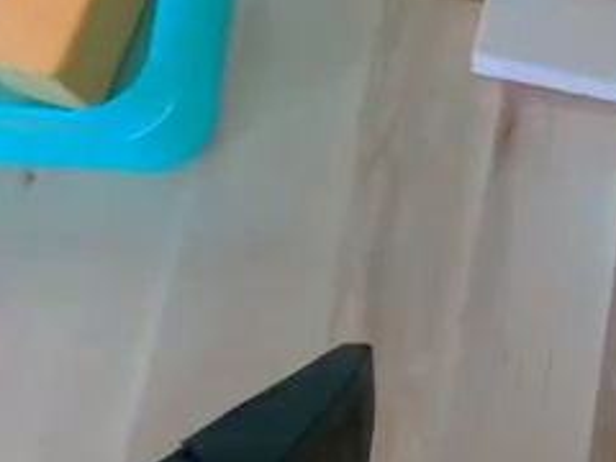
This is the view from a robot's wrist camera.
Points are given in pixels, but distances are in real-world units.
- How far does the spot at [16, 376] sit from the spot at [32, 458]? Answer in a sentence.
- The 3D distance between the spot at [32, 458] and the spot at [16, 376] comes to 2.5 centimetres.
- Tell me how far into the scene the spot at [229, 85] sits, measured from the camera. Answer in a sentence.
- The distance between the lens and the spot at [229, 85] is 28.4 centimetres.
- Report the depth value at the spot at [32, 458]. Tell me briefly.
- The camera depth at the spot at [32, 458] is 26.7 centimetres.
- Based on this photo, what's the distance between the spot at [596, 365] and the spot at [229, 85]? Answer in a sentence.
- Measured point to point, the spot at [596, 365] and the spot at [229, 85] are 14.8 centimetres apart.
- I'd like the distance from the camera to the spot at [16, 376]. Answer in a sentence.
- The range from the camera to the spot at [16, 376] is 27.4 centimetres.
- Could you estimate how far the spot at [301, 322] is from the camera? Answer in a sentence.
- In this image, the depth of the spot at [301, 322] is roughly 26.0 centimetres.
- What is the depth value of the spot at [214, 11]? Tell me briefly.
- The spot at [214, 11] sits 26.9 centimetres from the camera.
